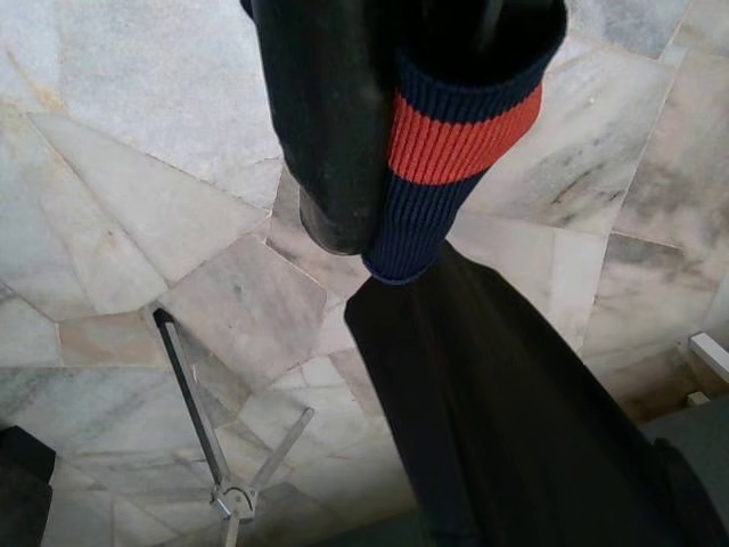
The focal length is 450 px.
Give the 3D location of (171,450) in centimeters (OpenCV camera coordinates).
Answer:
(-48.0, 42.4, 112.8)

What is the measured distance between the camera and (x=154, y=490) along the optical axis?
120.8cm

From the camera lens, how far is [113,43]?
2.139 ft

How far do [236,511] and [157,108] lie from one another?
0.647m

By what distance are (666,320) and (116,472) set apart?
4.706 feet

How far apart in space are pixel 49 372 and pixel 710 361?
151.9 centimetres

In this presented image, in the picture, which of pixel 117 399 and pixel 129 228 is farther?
pixel 117 399

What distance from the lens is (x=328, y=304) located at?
3.086ft

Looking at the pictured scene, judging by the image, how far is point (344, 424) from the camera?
1.159 m

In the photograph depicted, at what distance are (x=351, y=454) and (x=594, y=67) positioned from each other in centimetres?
104.2

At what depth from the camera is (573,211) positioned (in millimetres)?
896

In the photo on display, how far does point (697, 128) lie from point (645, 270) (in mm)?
318

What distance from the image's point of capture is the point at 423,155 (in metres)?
0.060

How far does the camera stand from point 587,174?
85.5 cm

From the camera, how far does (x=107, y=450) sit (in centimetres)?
109.5

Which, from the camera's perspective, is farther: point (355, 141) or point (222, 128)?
point (222, 128)

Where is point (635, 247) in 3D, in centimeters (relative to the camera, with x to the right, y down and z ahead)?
(58.2, -7.0, 97.6)

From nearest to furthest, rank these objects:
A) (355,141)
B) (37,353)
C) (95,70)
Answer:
(355,141) → (95,70) → (37,353)

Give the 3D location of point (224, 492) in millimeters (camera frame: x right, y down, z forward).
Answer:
(-227, 347, 739)

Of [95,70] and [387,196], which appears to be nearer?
[387,196]

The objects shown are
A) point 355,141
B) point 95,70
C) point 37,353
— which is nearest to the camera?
point 355,141

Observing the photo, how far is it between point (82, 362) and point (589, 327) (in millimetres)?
1141

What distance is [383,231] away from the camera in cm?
8.0
